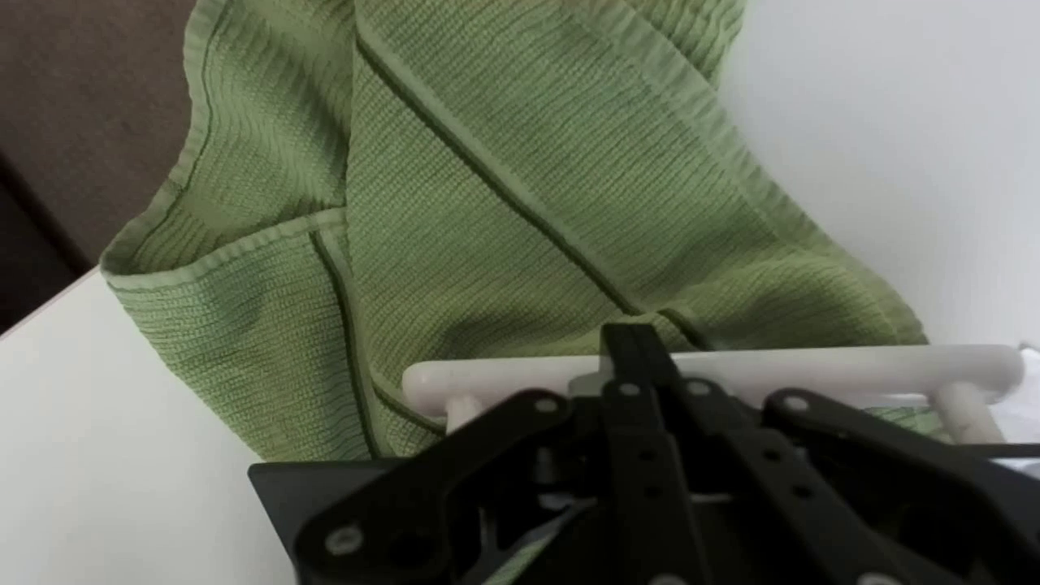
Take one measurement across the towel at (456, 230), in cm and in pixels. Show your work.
Real span: about 26.2 cm
Edge pixels: (123, 230), (821, 230)
Apparent span = 821 - 123 = 698 px
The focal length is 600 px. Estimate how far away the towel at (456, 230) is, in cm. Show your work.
Distance = focal length * real span / apparent span = 600 * 26.2 / 698 = 22.5 cm
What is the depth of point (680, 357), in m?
0.191
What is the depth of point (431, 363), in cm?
20.5
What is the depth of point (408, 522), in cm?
8.9
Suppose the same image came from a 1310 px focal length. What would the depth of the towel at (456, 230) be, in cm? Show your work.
Distance = focal length * real span / apparent span = 1310 * 26.2 / 698 = 49.2 cm
